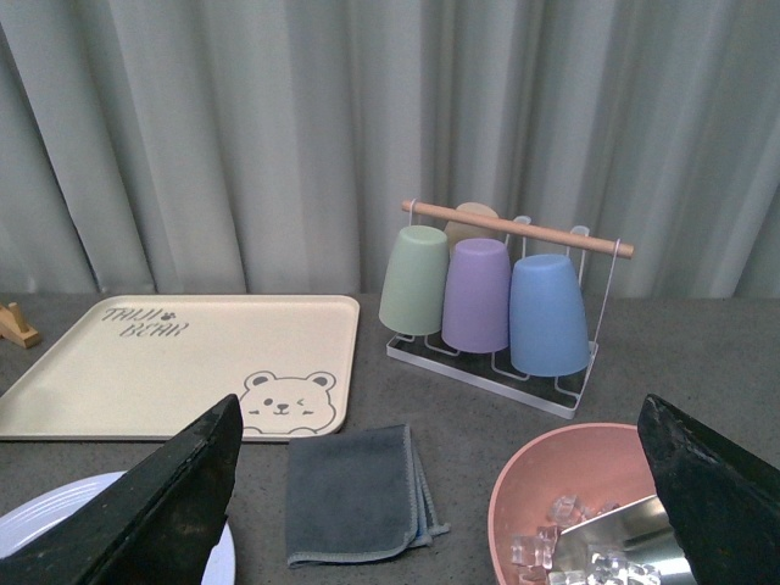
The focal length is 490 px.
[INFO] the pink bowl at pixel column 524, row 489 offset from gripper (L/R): Right 0.09 m.
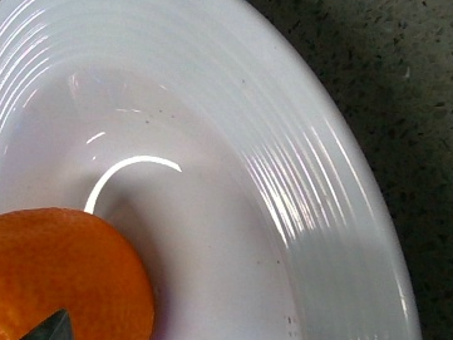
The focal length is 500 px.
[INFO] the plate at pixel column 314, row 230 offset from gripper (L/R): Right 0.01 m.
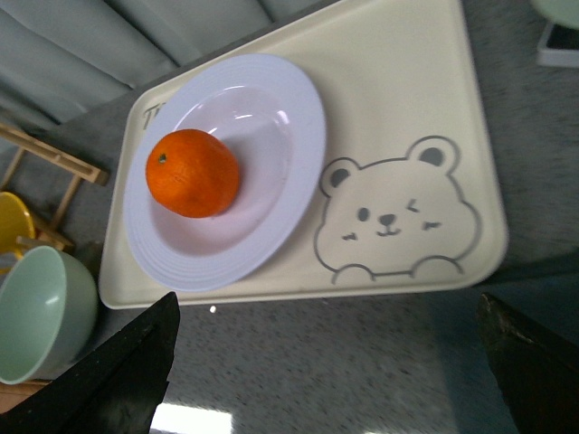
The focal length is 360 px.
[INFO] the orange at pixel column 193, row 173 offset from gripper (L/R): Left 0.09 m.
